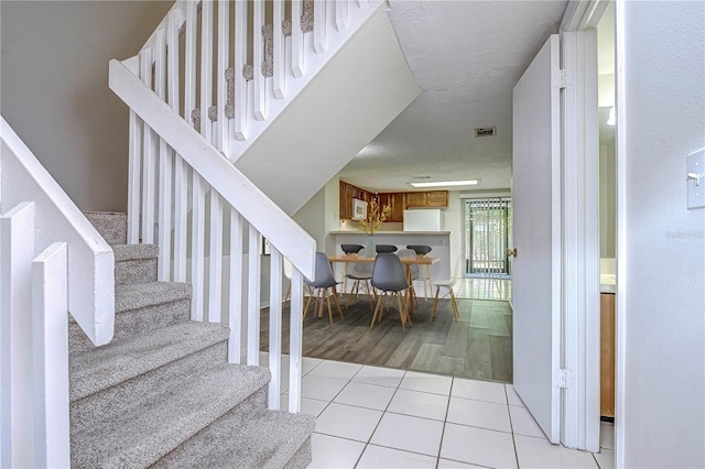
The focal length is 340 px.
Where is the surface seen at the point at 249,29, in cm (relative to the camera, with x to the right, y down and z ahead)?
(-93, -185, 309)

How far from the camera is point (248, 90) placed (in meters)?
1.93

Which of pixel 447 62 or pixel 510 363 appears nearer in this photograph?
pixel 447 62

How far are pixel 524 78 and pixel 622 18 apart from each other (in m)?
1.19

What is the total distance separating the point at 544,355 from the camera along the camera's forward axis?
69.4 inches

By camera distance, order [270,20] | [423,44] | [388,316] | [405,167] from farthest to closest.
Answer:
[405,167]
[388,316]
[270,20]
[423,44]

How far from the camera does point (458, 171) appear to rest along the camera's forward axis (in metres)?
5.49

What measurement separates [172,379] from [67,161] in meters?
1.75

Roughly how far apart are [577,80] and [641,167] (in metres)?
1.04

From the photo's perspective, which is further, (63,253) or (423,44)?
(423,44)

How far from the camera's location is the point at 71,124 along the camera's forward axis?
2219 millimetres

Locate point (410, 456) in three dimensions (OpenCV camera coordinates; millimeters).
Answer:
(269, 1031, 1592)

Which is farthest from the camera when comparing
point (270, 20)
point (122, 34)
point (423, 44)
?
point (270, 20)

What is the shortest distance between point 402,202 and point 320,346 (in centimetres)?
530

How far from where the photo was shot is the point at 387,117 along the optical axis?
8.63 feet

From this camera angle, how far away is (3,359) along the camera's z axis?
1.92 ft

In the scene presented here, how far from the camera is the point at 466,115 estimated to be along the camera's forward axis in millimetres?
3170

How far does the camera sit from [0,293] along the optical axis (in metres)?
0.60

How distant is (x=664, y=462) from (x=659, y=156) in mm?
684

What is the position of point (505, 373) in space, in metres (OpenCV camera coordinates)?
(1.13, 1.03, 2.54)

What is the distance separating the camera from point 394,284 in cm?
378

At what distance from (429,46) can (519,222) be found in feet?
3.97

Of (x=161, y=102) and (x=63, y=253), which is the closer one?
(x=63, y=253)
